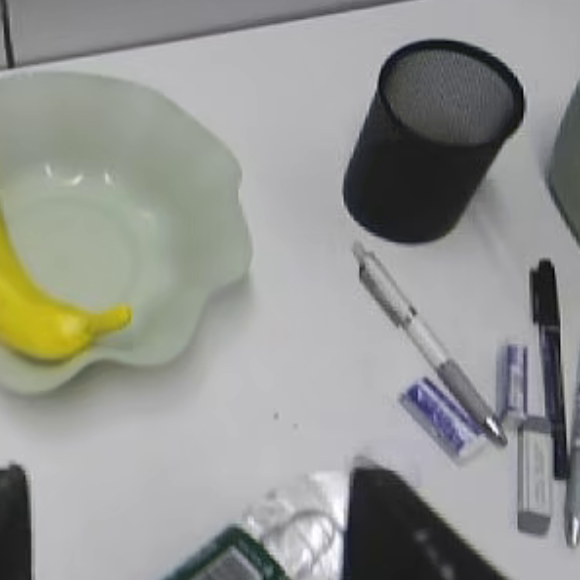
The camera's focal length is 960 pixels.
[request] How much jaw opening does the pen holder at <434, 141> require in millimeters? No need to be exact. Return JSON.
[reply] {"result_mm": 73}
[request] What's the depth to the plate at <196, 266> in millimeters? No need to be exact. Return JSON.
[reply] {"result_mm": 553}
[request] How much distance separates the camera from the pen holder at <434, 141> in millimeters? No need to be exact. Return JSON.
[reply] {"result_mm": 519}
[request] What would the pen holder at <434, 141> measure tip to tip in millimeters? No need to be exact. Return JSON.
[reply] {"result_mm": 122}
